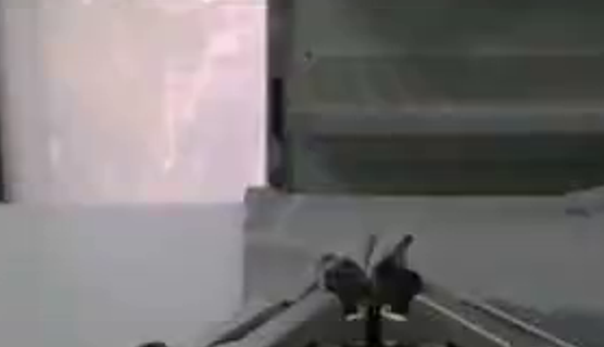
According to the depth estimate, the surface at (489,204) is 62cm from the camera.
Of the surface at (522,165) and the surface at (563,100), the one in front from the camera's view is the surface at (563,100).
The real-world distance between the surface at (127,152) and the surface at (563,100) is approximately 106cm.
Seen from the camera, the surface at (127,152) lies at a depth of 180cm.
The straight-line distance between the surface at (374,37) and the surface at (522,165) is 43cm.
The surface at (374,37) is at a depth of 150cm.
